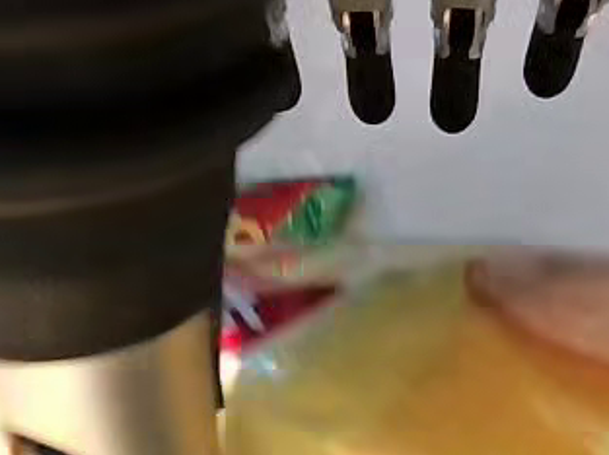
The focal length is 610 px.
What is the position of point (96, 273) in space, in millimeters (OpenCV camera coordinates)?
(-21, 5, 65)

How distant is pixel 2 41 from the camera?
4.8cm

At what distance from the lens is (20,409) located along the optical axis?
7.7cm

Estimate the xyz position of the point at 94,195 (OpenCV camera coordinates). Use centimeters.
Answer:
(-1.9, -0.3, 5.8)

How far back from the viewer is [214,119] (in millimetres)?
59

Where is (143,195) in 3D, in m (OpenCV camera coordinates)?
(-0.015, -0.003, 0.060)

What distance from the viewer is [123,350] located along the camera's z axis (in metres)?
0.072

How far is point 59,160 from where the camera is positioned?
2.15 inches

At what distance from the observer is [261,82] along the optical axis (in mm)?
62

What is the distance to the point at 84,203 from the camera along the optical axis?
59 mm

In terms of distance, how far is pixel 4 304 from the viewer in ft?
0.218

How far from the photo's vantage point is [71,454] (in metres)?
0.081
